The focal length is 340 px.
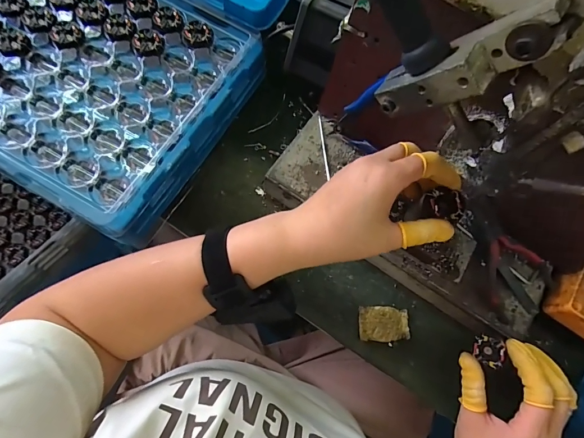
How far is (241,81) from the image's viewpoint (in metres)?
0.383

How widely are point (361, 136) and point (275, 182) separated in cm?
10.2

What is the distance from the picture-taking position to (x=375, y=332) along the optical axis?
1.159 ft

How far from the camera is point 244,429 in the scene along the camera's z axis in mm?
228

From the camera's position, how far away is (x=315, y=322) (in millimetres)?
361

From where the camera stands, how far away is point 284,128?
43.0 centimetres

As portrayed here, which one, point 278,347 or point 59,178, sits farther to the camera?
point 278,347

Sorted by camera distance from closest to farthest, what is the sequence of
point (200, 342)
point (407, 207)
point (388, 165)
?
point (388, 165)
point (407, 207)
point (200, 342)

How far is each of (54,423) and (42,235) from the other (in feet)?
1.365

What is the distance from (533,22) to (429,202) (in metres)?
0.148

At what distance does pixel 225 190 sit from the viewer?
1.302 ft

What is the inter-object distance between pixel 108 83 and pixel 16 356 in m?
0.276

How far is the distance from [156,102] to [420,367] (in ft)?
1.296

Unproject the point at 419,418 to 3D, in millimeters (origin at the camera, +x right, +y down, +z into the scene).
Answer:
(187, 291, 494)

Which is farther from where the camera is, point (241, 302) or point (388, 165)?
point (241, 302)

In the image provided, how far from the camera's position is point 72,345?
24.0cm

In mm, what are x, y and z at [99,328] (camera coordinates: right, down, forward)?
(-142, 80, 249)

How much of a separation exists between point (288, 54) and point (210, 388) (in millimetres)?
336

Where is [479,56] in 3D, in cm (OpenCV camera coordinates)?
(9.0, -7.8, 16.3)

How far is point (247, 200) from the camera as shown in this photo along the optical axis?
396mm

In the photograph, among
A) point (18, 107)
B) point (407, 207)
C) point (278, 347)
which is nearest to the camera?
point (407, 207)

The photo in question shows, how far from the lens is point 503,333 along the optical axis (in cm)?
31.9

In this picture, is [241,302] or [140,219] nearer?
[241,302]
